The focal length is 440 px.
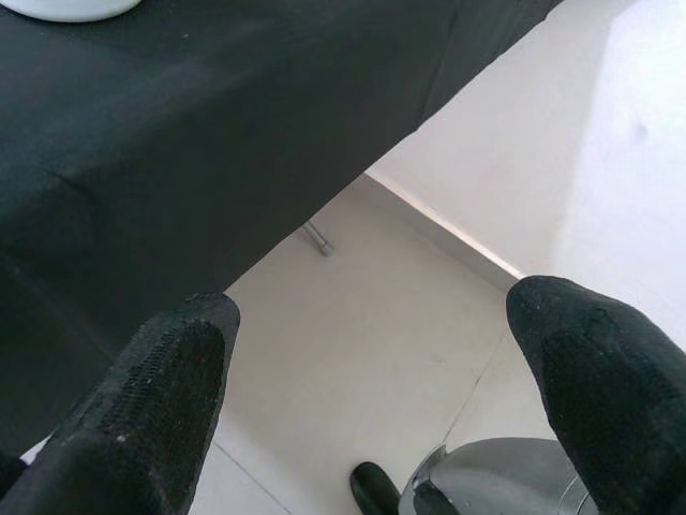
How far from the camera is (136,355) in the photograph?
2.76 inches

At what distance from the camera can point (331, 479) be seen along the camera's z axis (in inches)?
32.35

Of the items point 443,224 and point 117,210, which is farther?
point 443,224

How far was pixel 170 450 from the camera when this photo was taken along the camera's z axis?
0.065m

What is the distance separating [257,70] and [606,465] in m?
0.180

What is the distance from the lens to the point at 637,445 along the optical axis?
0.061 meters

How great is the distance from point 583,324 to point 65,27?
0.651 ft

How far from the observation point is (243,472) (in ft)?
2.657

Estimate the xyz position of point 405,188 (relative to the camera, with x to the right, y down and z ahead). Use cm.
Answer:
(14.2, -16.3, 102.7)

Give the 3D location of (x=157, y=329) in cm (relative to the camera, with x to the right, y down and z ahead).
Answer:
(-3.3, 1.3, 7.7)

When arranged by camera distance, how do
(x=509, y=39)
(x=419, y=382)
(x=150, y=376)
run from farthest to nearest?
(x=419, y=382) > (x=509, y=39) > (x=150, y=376)

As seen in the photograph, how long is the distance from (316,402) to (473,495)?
539mm

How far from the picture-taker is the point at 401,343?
3.190 ft

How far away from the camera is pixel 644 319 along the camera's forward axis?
2.88 inches

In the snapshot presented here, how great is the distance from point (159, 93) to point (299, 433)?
2.627 ft

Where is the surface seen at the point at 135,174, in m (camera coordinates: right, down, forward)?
(-0.077, -0.030, 0.159)

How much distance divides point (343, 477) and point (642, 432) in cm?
85.9

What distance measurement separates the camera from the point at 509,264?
0.949 metres

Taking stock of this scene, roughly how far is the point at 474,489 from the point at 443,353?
61.2 centimetres

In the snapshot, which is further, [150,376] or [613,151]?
[613,151]

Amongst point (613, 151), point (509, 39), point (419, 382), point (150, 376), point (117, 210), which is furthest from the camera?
point (419, 382)

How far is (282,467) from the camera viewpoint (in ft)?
2.694
